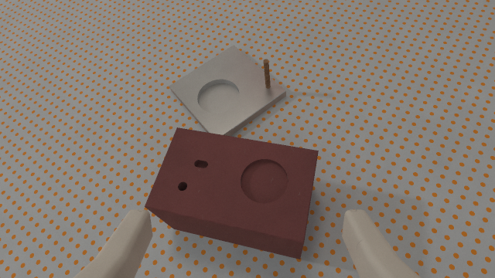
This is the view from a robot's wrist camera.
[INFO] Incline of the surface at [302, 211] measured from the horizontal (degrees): 0 degrees
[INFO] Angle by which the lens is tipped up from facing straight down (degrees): 30 degrees
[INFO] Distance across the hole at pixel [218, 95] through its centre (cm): 4 cm
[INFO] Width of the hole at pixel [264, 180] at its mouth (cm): 3 cm
